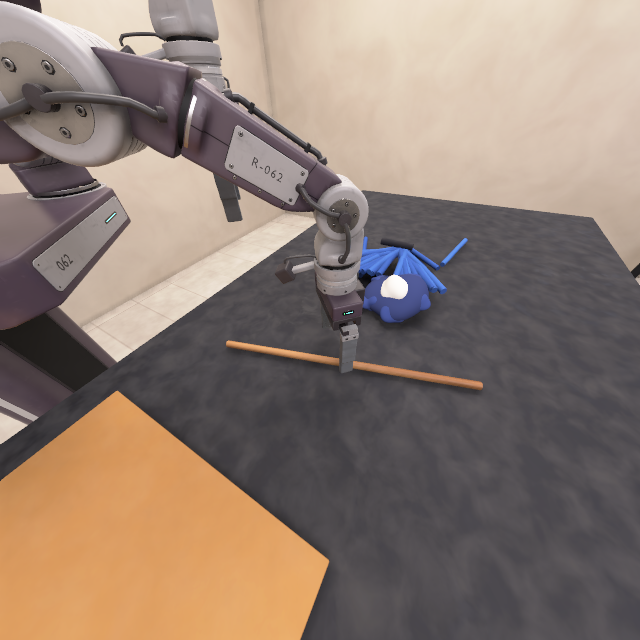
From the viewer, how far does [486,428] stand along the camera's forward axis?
0.38m

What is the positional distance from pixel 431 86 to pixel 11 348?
272.4 centimetres

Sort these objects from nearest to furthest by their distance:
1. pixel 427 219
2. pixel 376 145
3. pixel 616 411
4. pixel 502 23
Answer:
pixel 616 411 → pixel 427 219 → pixel 502 23 → pixel 376 145

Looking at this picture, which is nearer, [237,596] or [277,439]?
[237,596]

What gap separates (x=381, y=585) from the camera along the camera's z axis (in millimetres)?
264

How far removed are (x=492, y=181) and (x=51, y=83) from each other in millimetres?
2614

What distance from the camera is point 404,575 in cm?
26.9

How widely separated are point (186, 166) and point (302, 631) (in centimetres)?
253.7

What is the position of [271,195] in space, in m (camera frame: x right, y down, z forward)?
(-0.053, -0.136, 0.252)

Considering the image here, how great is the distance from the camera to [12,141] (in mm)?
192

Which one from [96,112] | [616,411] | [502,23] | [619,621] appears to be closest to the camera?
[96,112]

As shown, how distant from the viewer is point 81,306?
160.8 centimetres

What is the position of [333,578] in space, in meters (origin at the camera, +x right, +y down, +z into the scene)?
(0.016, 0.300, 0.269)

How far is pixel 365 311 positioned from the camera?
23.68 inches

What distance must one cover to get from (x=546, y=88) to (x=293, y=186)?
2.43m

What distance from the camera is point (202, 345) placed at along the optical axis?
53.4 centimetres

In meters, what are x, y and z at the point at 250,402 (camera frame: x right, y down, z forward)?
(-0.129, 0.153, 0.429)

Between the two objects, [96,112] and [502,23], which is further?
[502,23]

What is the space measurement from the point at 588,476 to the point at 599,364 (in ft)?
0.85

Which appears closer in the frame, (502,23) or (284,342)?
(284,342)

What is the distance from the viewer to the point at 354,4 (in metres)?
1.72

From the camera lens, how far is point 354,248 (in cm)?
30.9

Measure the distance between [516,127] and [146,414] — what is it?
105.72 inches
